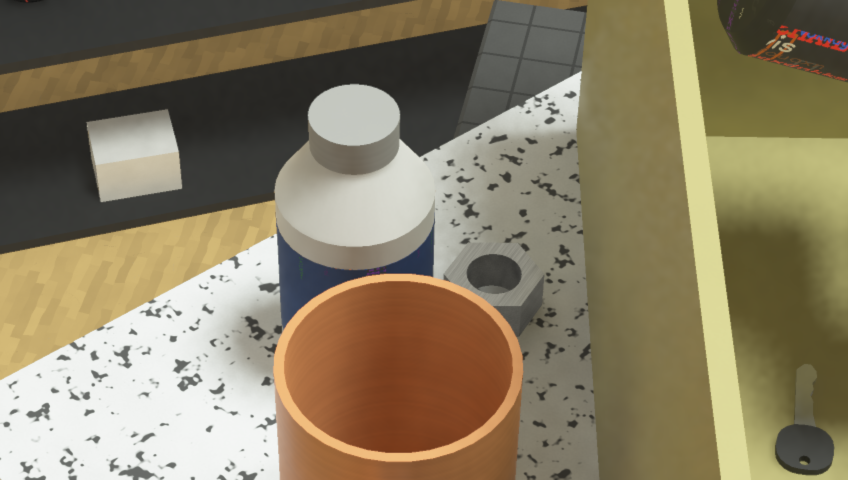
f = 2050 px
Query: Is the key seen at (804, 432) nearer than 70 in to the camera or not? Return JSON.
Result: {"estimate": true}
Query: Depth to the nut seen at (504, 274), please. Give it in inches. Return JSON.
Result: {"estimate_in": 30.1}
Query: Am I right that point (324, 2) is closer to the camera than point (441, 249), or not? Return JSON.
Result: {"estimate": false}
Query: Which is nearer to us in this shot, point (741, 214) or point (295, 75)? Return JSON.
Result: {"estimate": "point (741, 214)"}
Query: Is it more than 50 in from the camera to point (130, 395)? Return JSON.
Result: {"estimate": false}
